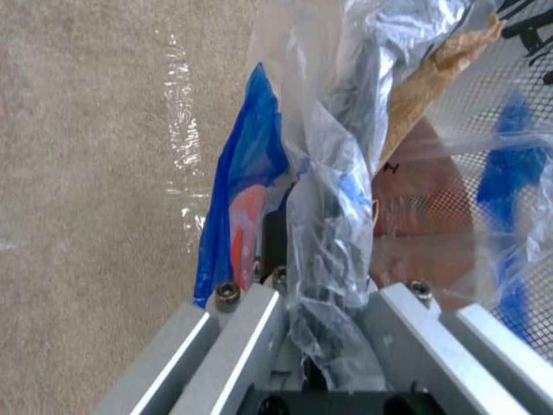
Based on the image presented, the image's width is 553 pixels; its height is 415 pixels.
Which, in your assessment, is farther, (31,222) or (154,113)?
(154,113)

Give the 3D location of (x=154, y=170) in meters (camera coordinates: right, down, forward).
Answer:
(-0.178, -0.039, 0.411)

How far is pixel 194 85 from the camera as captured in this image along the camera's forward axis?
464 millimetres

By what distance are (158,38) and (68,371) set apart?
0.373m

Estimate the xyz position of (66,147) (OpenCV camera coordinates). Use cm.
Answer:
(-27.6, -5.8, 36.8)

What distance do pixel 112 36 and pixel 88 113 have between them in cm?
10.2

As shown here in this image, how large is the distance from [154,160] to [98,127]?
0.259 feet

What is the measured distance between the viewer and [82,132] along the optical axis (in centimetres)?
37.9

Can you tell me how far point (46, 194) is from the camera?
0.349 m

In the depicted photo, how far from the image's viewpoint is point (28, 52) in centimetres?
36.8

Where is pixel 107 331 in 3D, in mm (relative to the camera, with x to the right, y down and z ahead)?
(-211, 118, 350)

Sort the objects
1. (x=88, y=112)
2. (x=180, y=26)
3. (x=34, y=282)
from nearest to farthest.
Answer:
(x=34, y=282), (x=88, y=112), (x=180, y=26)

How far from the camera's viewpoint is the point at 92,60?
40.2 cm

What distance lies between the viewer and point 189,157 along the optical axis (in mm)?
437

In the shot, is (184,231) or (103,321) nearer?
(103,321)

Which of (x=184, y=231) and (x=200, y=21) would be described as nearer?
(x=184, y=231)

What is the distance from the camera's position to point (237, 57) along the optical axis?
1.677ft

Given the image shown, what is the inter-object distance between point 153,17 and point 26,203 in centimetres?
27.6

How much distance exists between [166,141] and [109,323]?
0.666ft

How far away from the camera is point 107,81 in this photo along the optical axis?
0.405 meters

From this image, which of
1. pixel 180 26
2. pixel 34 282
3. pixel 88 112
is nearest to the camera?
pixel 34 282

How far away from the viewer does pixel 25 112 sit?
0.354 m

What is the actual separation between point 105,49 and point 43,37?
72 millimetres
